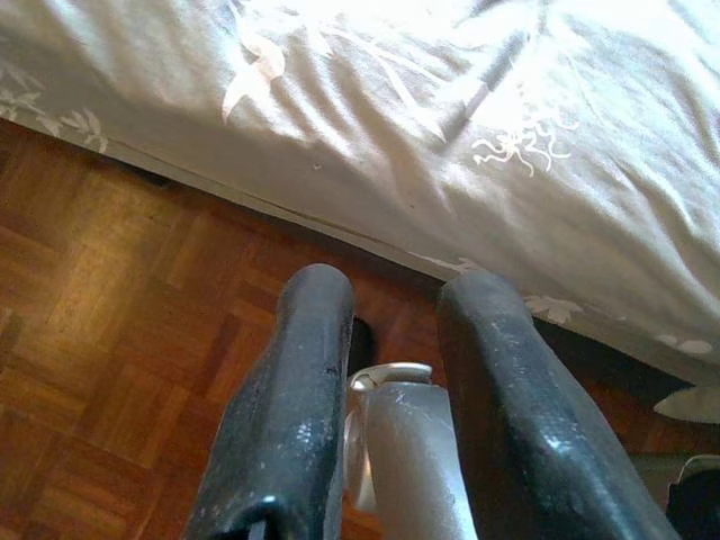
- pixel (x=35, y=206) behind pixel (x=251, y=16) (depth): 434 mm
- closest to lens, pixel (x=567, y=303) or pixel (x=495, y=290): pixel (x=495, y=290)
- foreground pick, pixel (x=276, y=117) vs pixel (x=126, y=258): pixel (x=276, y=117)
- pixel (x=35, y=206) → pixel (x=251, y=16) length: 615 mm
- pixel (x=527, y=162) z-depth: 248 mm
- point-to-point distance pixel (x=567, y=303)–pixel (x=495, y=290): 286 mm
